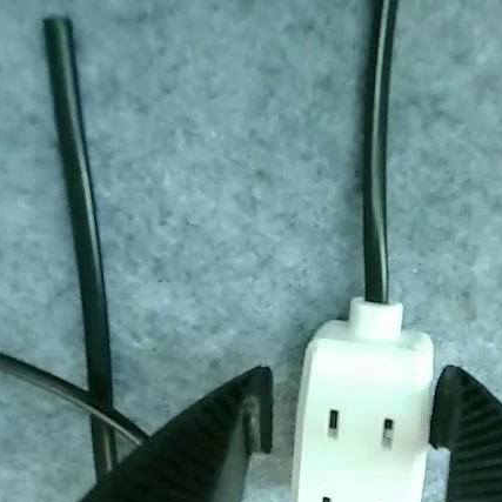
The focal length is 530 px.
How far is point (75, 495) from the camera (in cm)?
13.8
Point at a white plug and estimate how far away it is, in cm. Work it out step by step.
Location: (362, 420)
Edge pixels: (298, 416), (429, 431)
Size in the image = √((429 - 298)² + (431 - 416)²) = 132 px
Physical size ≈ 2.9 cm
Depth = focal length × physical size / size in the image = 530 × 2.9 / 132 = 11.6 cm
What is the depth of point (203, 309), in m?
0.125
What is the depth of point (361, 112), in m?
0.114
